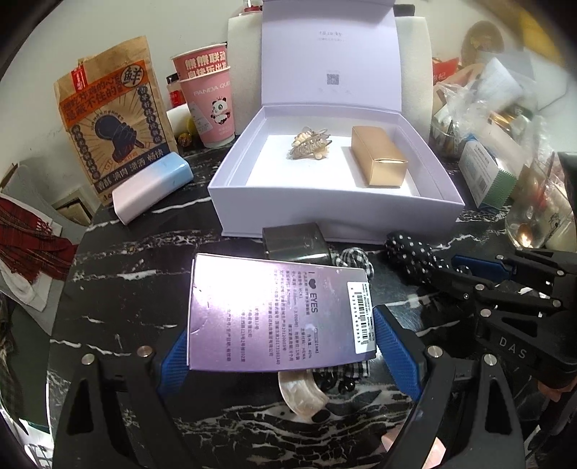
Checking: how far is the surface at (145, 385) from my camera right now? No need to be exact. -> 50 millimetres
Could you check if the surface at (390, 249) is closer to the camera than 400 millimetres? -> yes
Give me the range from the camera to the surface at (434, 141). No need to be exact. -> 287 millimetres
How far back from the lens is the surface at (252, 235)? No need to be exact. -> 207 millimetres
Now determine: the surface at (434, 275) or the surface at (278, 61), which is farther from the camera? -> the surface at (278, 61)
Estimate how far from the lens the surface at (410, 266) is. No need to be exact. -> 161 millimetres
